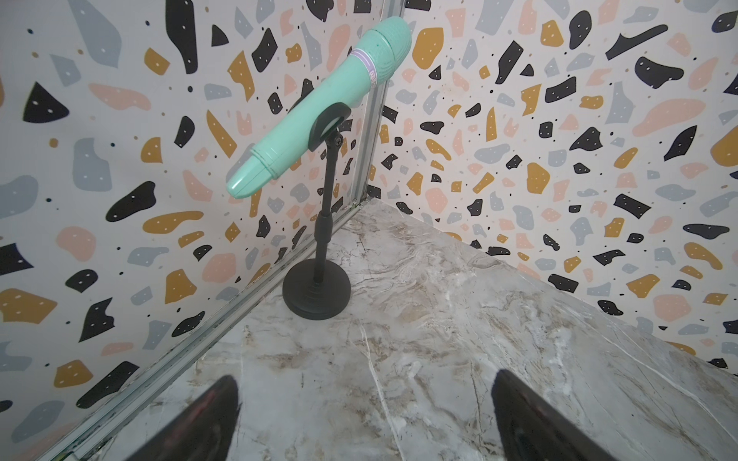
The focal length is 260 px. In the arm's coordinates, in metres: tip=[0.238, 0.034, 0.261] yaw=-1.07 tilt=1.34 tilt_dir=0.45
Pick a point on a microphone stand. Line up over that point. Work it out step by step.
Microphone stand: at (317, 287)
Going straight down, the gripper lands: below the image
Error right in the image ≈ -0.030 m
Error up in the image ≈ 0.233 m
Image right, in the arm's axes = (cos(yaw), sin(yaw)) = (cos(-1.07), sin(-1.07)) = (0.480, -0.877)
Image up, in the arm's axes = (-sin(yaw), cos(yaw)) = (0.877, 0.480)
Move = error right · image right + error up · image up = -0.030 · (0.480, -0.877) + 0.233 · (0.877, 0.480) = (0.190, 0.138) m
Goal = tip + move = (0.238, 0.034) + (0.190, 0.138) = (0.428, 0.172) m
Distance to move = √(0.190² + 0.138²) = 0.235 m
Already lined up (within 0.02 m)? 0.235 ≥ 0.02, so no
